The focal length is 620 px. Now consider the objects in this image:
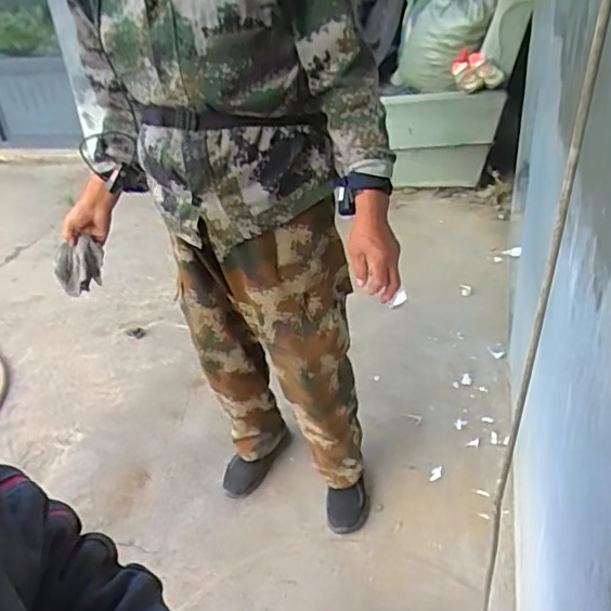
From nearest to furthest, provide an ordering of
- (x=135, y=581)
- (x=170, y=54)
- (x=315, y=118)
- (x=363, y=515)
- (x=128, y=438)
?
(x=135, y=581) → (x=170, y=54) → (x=315, y=118) → (x=363, y=515) → (x=128, y=438)

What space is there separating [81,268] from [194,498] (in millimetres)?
742

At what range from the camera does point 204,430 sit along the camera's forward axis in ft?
6.335

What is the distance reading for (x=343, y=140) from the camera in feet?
3.685

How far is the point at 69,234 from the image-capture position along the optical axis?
1402 millimetres

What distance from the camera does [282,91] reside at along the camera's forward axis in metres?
1.119

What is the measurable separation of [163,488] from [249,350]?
57.9cm

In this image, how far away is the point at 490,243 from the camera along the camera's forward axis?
2.646m

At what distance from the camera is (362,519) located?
5.262 feet

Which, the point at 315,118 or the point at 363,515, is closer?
the point at 315,118

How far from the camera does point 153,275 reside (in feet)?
9.208

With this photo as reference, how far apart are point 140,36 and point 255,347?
30.11 inches

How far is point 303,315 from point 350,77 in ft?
1.633

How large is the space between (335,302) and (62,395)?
128.1 cm

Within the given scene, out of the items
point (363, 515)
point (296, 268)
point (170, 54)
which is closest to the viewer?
point (170, 54)

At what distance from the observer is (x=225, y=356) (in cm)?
148.2

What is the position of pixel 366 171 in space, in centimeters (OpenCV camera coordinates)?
(10.8, -23.6, 108.5)

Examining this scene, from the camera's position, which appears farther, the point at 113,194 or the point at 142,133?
the point at 113,194

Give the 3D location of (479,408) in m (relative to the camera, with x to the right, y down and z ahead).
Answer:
(0.539, 0.321, 1.908)

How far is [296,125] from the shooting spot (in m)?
1.155

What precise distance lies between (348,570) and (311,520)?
6.40 inches

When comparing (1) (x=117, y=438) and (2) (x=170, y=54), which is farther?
(1) (x=117, y=438)

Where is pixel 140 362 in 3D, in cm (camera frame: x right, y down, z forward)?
(-59.8, 20.6, 222.9)
